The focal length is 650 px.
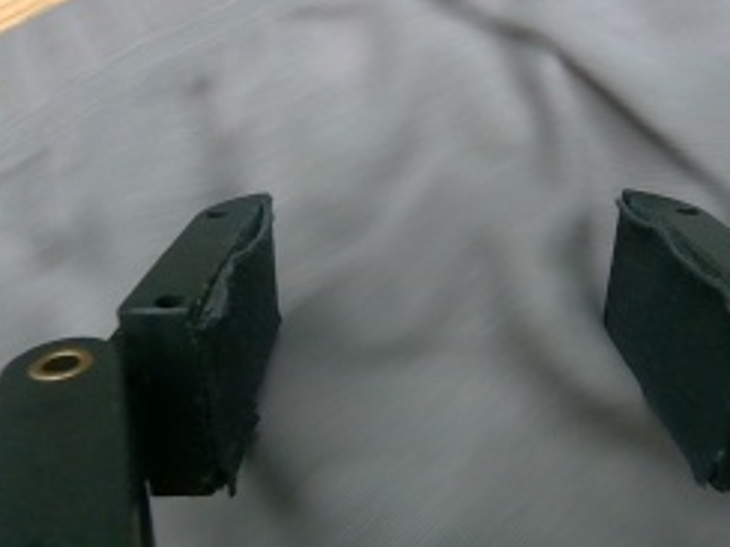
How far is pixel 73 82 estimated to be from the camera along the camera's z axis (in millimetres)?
154

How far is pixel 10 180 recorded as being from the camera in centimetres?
14.9

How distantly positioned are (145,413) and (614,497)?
6.7 centimetres

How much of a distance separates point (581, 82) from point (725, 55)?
1.20 inches

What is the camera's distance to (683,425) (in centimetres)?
8.5

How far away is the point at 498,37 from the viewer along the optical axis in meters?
0.142

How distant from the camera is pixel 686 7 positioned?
13.8 cm

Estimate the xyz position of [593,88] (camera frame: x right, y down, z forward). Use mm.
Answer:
(49, -40, 135)

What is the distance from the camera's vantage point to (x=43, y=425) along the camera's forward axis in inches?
2.57

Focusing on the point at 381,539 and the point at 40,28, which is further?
the point at 40,28

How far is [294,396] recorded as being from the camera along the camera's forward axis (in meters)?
0.106

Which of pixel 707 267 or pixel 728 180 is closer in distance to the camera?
pixel 707 267

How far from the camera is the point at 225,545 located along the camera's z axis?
10.2 centimetres

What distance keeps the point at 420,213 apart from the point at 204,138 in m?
0.054

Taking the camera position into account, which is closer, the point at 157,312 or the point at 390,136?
the point at 157,312

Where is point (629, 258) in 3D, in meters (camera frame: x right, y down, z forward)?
(0.040, -0.002, 0.096)

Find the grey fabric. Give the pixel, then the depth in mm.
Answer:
[665,49], 134 mm

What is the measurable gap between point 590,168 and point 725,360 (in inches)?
2.48
